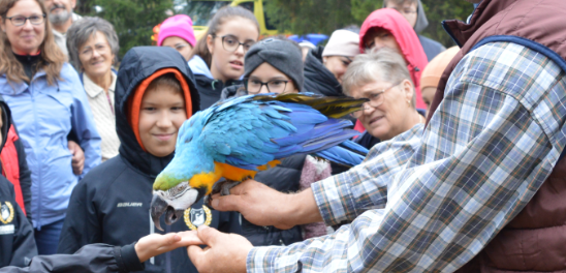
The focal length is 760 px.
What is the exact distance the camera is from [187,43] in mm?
6505

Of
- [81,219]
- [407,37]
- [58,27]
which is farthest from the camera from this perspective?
[58,27]

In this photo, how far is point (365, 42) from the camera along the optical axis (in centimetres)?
512

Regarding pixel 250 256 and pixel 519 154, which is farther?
pixel 250 256

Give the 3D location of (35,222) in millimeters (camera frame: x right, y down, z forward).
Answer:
(-1470, 512, 4454)

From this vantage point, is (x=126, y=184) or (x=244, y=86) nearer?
(x=126, y=184)

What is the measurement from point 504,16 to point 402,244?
21.2 inches

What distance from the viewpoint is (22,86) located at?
4559 millimetres

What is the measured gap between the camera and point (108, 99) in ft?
18.6

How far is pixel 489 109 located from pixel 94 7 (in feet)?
48.8

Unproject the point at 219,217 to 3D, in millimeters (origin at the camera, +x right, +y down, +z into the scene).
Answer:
(-269, 340, 3187)

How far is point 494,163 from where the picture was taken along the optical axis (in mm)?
1567

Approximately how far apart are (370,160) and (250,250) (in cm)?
52

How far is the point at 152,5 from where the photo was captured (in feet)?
51.8

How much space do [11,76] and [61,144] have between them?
0.51 metres

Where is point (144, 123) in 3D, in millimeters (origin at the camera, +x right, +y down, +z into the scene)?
(-558, -52, 3021)

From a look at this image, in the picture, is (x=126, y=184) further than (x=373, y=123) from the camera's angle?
No

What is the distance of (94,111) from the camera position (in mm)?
5555

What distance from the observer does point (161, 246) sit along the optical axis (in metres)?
2.18

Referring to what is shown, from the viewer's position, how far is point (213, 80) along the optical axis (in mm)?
4677

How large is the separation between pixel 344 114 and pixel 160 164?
3.23 ft

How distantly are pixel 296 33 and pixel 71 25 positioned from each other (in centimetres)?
953

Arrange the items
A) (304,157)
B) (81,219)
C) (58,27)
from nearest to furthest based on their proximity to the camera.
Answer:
(81,219) < (304,157) < (58,27)
